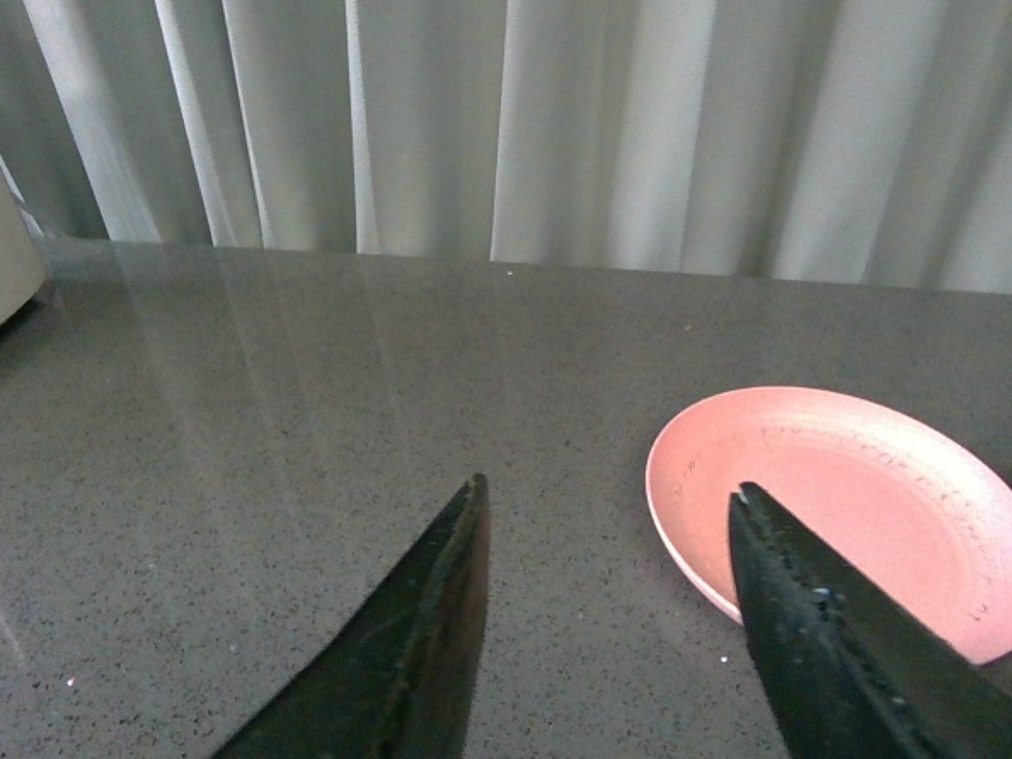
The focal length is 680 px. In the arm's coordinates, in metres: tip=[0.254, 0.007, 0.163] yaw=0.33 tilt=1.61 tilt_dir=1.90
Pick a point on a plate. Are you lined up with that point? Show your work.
Plate: at (883, 486)
Going straight down, the gripper lands: below the picture
Error right in the picture ≈ 0.220 m
Error up in the picture ≈ 0.271 m
Picture right, in the arm's axes = (cos(yaw), sin(yaw)) = (cos(0.33), sin(0.33)) = (0.946, 0.324)
Picture up, in the arm's axes = (-sin(yaw), cos(yaw)) = (-0.324, 0.946)
Move = error right × picture right + error up × picture up = 0.220 × (0.946, 0.324) + 0.271 × (-0.324, 0.946) = (0.120, 0.328) m
New position = tip + move = (0.254, 0.007) + (0.120, 0.328) = (0.374, 0.335) m
Distance to move = √(0.120² + 0.328²) = 0.349 m
Lined up (within 0.02 m)? 0.349 ≥ 0.02, so no
